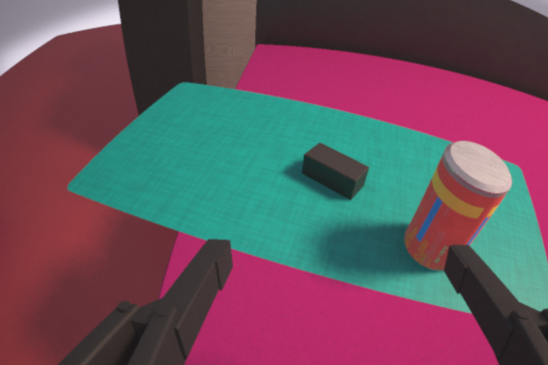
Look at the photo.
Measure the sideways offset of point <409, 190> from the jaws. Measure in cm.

Right by 10.1 cm.

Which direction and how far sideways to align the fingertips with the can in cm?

Right by 10.1 cm.

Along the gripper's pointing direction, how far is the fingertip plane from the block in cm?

~22.2 cm.

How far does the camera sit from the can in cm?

~24.6 cm.

